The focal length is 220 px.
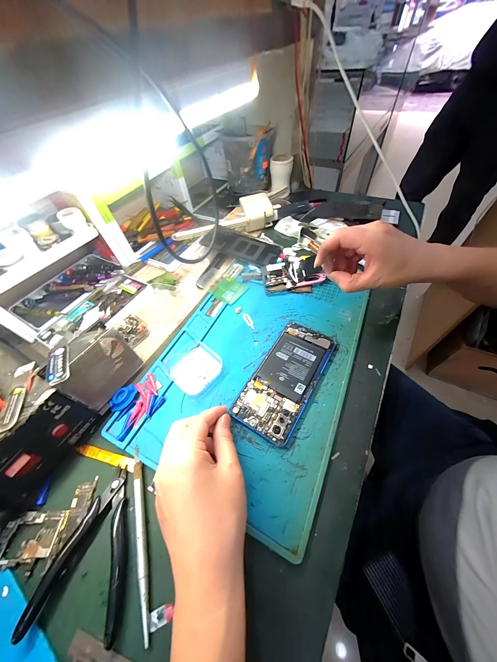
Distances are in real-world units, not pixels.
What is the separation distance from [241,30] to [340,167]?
918 millimetres

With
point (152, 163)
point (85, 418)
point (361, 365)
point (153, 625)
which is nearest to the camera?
point (153, 625)

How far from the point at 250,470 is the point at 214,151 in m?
0.731

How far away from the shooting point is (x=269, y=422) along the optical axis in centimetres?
25.1

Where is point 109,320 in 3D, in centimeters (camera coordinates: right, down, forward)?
(-22.7, -1.6, 36.4)

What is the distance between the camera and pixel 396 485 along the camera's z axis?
37.5 centimetres

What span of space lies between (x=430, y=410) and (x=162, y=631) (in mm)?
553

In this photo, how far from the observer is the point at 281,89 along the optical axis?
0.431 m

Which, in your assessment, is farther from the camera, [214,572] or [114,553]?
[114,553]

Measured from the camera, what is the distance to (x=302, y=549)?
191 millimetres

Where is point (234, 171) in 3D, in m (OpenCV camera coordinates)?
(-0.035, -0.392, 0.557)

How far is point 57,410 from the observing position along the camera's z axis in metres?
0.220

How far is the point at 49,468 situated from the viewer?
0.763 feet

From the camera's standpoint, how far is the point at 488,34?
2.249 feet

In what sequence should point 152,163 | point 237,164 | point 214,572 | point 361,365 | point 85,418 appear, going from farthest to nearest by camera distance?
point 237,164 → point 152,163 → point 361,365 → point 85,418 → point 214,572

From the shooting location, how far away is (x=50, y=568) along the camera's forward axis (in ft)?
0.642

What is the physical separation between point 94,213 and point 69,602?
480mm

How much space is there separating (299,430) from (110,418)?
22.7 centimetres

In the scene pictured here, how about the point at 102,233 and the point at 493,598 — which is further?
the point at 102,233

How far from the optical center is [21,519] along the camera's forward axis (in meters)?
0.217

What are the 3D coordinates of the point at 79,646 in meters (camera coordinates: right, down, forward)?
(-0.131, 0.244, 0.168)

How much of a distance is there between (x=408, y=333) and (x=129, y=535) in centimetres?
131.0
